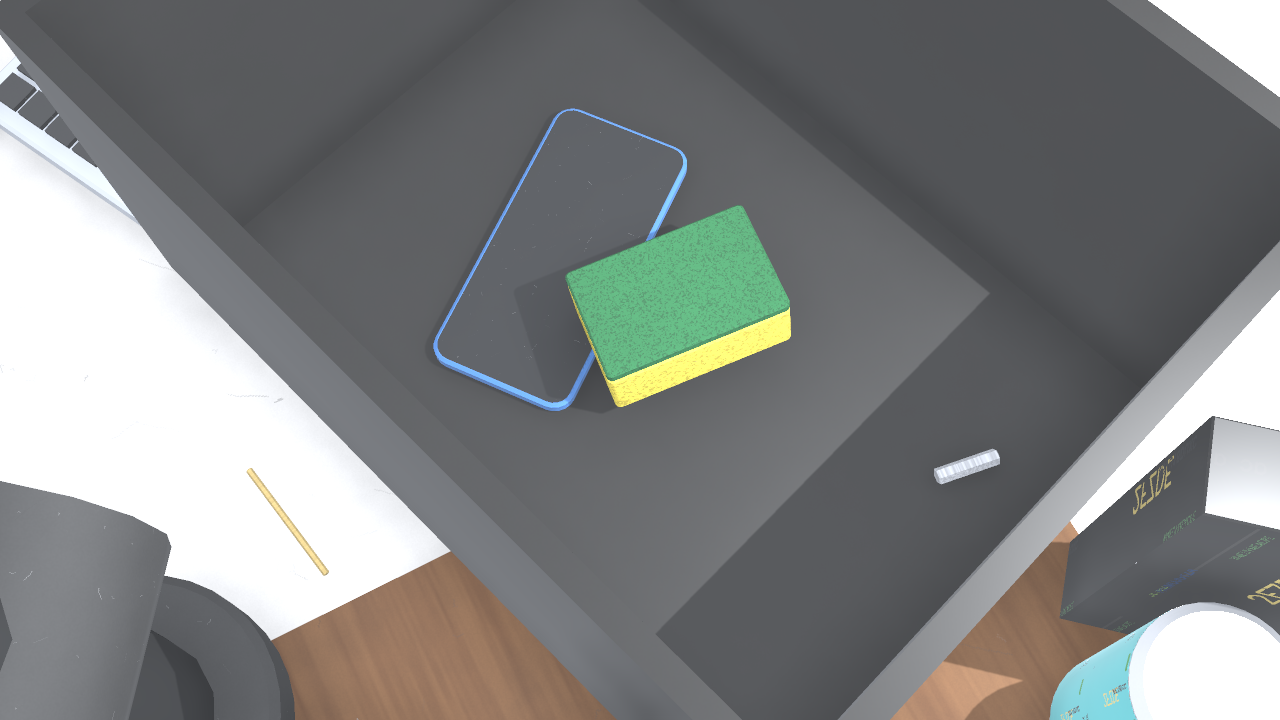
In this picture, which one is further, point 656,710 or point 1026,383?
point 1026,383

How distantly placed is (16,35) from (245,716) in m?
0.291

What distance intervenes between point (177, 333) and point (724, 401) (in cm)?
27.4

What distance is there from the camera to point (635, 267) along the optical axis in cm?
67.1

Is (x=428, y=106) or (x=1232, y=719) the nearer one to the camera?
(x=1232, y=719)

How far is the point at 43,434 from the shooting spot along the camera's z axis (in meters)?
0.701

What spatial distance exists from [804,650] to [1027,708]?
103 mm

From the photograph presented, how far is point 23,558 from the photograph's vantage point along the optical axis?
453 millimetres

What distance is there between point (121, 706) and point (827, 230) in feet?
1.346

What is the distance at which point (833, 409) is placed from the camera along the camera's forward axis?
697mm

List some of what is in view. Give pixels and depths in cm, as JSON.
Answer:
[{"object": "sponge", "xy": [680, 305], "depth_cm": 66.0}]

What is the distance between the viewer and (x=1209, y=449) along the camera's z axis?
0.500 m

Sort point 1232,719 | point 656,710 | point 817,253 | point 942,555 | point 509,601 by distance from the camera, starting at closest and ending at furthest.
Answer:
point 656,710, point 1232,719, point 509,601, point 942,555, point 817,253

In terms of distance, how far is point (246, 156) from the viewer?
69.3cm

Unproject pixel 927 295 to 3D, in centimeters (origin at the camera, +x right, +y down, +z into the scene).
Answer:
(14.3, -3.2, 71.8)

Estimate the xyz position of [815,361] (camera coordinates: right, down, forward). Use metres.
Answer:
(0.086, 0.001, 0.706)

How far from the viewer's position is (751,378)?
703 millimetres

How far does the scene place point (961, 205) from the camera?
0.704 m
